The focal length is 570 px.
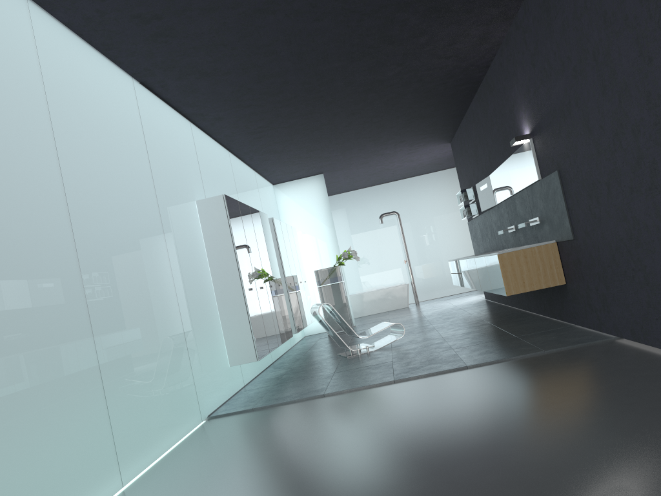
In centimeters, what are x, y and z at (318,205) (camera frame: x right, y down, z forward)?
(-29, -133, 1389)

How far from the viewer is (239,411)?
622cm

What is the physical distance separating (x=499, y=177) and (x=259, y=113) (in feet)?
13.0

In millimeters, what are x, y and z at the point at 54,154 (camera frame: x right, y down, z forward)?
(-2070, -798, 4293)

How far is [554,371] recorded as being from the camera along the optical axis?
5.05 metres

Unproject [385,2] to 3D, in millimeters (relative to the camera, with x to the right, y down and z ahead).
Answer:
(554, -2590, 5743)

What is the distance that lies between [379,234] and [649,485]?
49.6 feet

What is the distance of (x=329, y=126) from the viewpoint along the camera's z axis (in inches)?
388

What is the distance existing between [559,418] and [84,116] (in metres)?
4.41

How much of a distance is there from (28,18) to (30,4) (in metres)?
0.16

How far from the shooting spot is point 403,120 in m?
10.5

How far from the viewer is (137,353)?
16.2 feet

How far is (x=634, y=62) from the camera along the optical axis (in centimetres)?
429

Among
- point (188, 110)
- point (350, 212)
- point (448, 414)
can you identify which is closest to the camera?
point (448, 414)

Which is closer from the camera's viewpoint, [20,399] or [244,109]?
[20,399]

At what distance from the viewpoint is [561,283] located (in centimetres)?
708

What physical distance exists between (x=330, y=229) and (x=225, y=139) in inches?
196

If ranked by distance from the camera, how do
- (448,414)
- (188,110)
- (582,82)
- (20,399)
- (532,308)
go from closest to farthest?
(20,399) → (448,414) → (582,82) → (188,110) → (532,308)

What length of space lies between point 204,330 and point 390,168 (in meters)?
9.69

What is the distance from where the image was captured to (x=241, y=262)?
24.8 feet

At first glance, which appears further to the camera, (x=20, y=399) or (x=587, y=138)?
(x=587, y=138)

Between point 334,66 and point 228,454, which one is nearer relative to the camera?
point 228,454

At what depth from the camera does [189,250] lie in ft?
22.5
